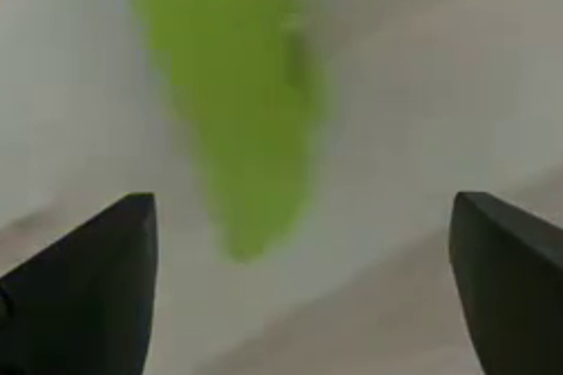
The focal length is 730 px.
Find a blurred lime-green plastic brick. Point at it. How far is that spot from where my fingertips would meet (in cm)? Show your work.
Where the fingertips would meet: at (315, 227), depth: about 11.0 cm
Blurred lime-green plastic brick: at (226, 74), depth: about 14.8 cm
Ahead = object depth - fingertip depth = 14.8 - 11.0 = 3.8 cm
Right of the fingertips: about -1.4 cm
Down from the fingertips: about -2.4 cm
Distance = sqrt(ahead^2 + right^2 + down^2) = sqrt(3.8^2 + (-1.4)^2 + (-2.4)^2) = 4.7 cm
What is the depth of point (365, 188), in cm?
15.6
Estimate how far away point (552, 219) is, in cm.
15.7
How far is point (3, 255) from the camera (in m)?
0.164
